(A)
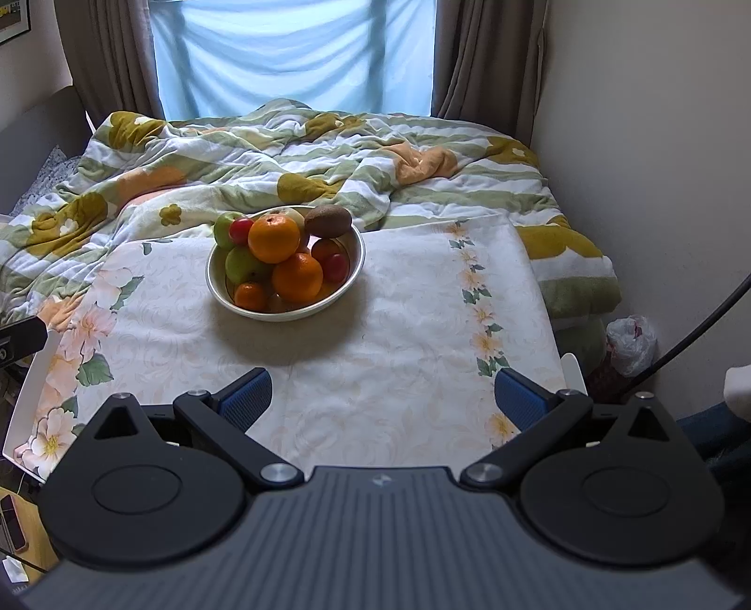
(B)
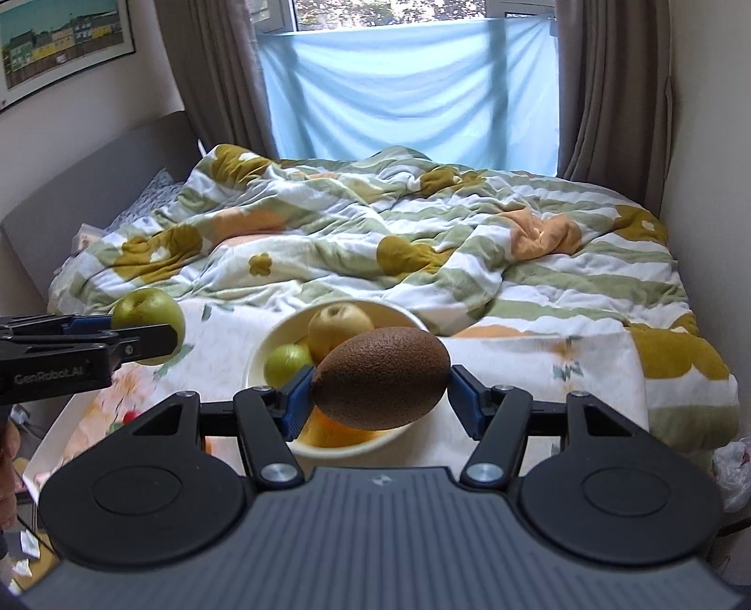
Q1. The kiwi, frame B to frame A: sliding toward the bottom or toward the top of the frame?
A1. Toward the top.

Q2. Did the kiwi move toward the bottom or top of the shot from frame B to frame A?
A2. Top.

